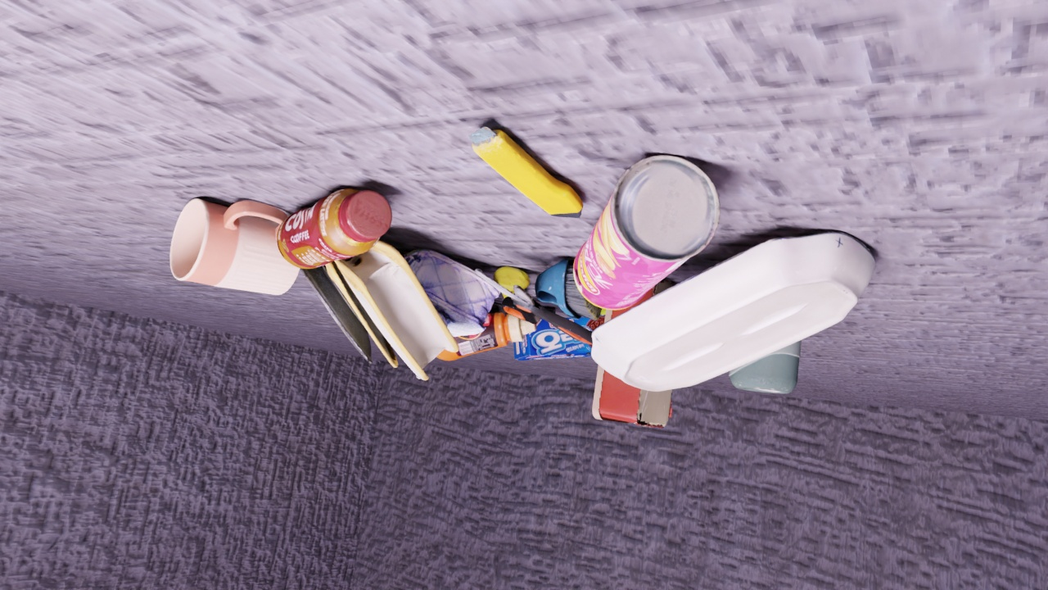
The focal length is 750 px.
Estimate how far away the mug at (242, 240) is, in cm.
76.6
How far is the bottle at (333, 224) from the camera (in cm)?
67.3
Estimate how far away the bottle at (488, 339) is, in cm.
105.6
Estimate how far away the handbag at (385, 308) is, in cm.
82.2
